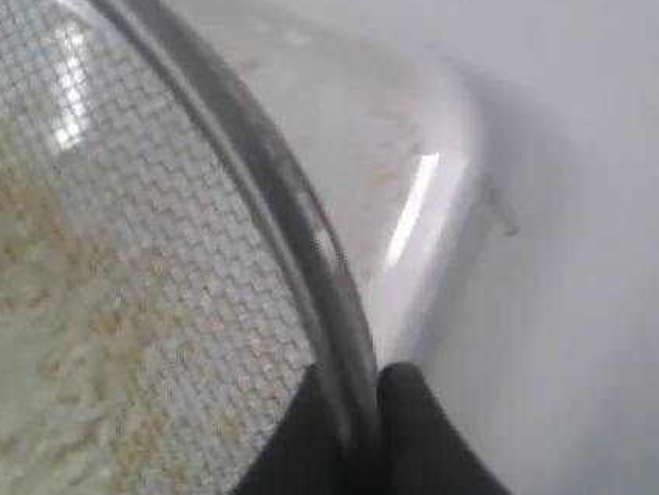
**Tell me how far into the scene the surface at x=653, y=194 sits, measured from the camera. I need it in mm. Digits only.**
209

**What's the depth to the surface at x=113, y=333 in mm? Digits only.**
147

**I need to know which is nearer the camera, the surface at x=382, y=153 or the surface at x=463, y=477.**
surface at x=463, y=477

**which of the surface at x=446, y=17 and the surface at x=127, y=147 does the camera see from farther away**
surface at x=446, y=17

